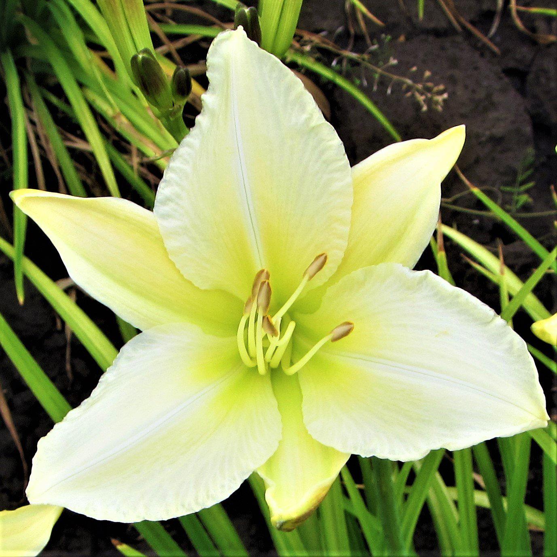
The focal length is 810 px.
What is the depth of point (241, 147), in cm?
20.6
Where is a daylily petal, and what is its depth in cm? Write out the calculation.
Pixel: (255, 178)
Edge pixels: (244, 296), (255, 44)
Span in the image = sqrt((255 - 244)^2 + (296 - 44)^2) = 252 px
Actual span ≈ 6.5 cm
Depth = focal length * actual span / span in the image = 810 * 6.5 / 252 = 20.9 cm
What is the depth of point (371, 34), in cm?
39.3
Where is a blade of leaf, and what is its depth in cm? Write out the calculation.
Pixel: (75, 102)
Edge pixels: (24, 15), (119, 196)
Span in the image = sqrt((119 - 24)^2 + (196 - 15)^2) = 204 px
Actual span ≈ 8.1 cm
Depth = focal length * actual span / span in the image = 810 * 8.1 / 204 = 32.2 cm
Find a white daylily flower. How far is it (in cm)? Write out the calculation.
Pixel: (305, 376)
Edge pixels: (36, 454), (461, 146)
Span in the image = sqrt((461 - 36)^2 + (454 - 146)^2) = 525 px
Actual span ≈ 13.7 cm
Depth = focal length * actual span / span in the image = 810 * 13.7 / 525 = 21.1 cm
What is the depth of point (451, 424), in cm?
20.0
